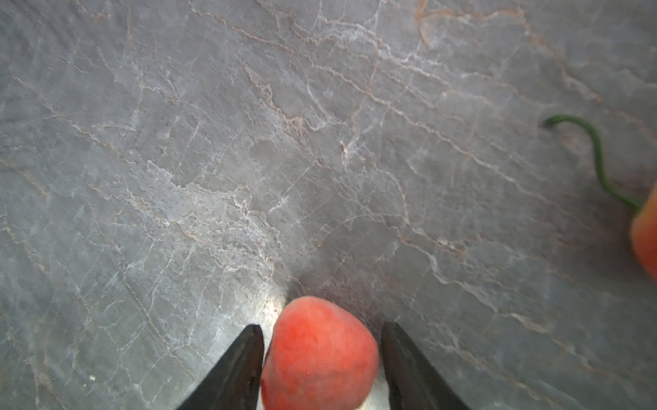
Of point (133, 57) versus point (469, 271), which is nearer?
point (469, 271)

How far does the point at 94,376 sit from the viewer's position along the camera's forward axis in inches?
5.46

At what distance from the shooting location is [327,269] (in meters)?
0.107

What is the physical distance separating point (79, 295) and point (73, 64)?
142 mm

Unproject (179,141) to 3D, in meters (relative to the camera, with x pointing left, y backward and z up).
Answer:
(0.080, -0.130, 0.033)

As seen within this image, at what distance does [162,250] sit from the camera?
13.0 cm

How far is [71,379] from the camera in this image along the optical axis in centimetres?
14.3

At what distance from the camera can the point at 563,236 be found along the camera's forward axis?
0.086m

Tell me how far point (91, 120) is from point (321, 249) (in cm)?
16.7

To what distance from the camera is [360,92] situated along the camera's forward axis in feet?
0.350

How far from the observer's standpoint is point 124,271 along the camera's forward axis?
5.36 inches

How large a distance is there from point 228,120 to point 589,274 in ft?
0.545

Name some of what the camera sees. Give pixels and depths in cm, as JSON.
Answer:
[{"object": "loose peach", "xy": [319, 355], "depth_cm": 7.0}]

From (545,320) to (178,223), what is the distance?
0.172 meters

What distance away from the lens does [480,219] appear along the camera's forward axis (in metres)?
0.093

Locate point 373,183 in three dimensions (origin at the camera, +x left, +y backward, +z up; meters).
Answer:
(-0.023, -0.104, 0.009)

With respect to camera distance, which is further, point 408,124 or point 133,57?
point 133,57

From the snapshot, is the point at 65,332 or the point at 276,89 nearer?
the point at 276,89
